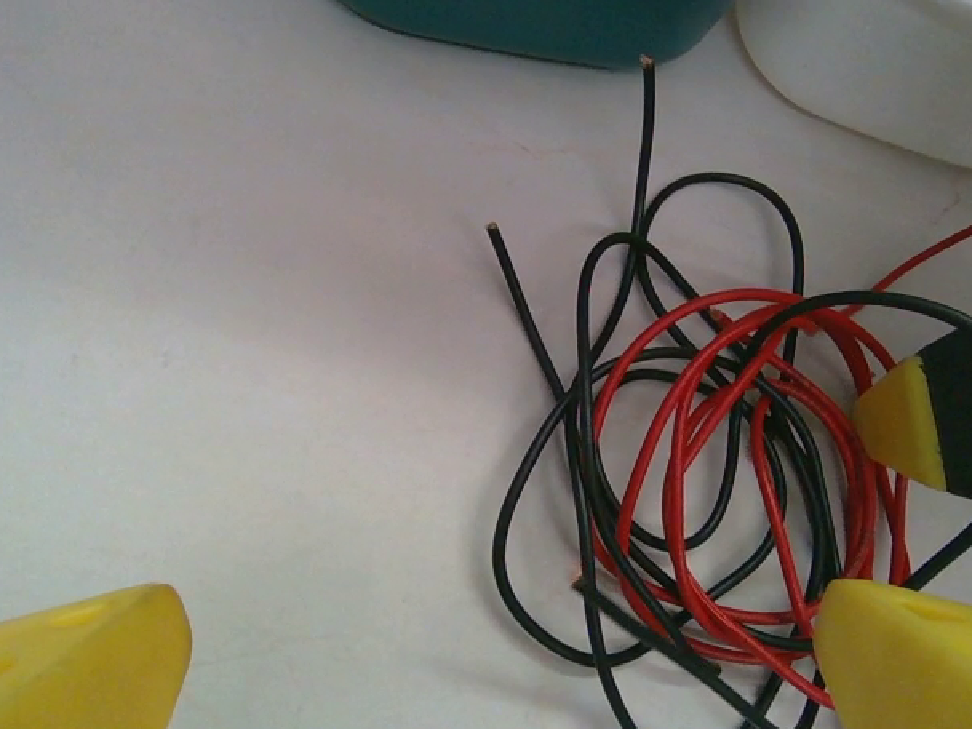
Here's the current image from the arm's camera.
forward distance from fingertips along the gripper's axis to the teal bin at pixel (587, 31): 0.144 m.
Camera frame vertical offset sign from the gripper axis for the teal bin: Up.
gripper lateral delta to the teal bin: 0.026 m right.
